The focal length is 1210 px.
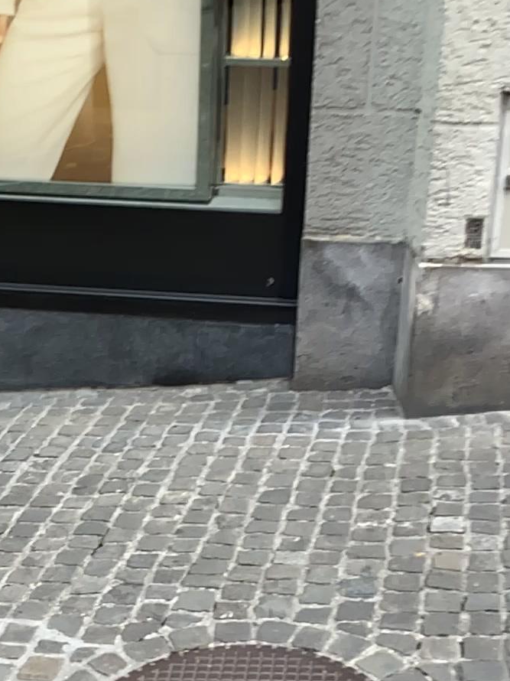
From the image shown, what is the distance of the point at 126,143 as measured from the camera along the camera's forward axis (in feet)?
15.0

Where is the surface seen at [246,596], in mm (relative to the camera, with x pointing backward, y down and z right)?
(-3117, 663, -21)

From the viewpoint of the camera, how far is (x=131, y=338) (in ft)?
15.3

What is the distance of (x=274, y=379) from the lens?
4.62 metres

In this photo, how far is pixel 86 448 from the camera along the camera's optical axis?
13.7 feet

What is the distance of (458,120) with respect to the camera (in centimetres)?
393

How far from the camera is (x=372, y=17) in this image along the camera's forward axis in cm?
417

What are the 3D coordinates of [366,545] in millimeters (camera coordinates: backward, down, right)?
(-3330, 562, 307)

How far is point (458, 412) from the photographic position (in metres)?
4.23

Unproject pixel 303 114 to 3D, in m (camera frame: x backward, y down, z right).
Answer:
(-4.37, -0.80, 0.17)

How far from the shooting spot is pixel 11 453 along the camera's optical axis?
4.15m

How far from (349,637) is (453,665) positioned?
0.27m

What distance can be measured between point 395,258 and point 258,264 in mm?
521

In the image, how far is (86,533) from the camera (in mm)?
3525
